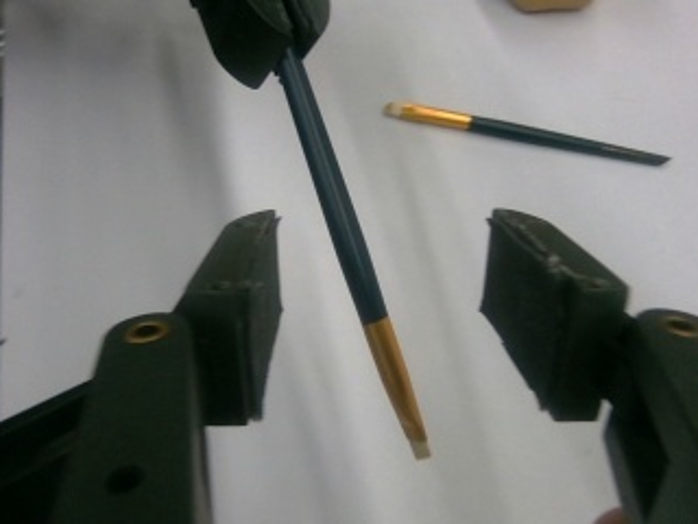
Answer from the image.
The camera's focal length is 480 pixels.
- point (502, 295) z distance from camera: 98 mm
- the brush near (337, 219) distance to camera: 117 mm
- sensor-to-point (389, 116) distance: 247 mm
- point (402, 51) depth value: 269 mm
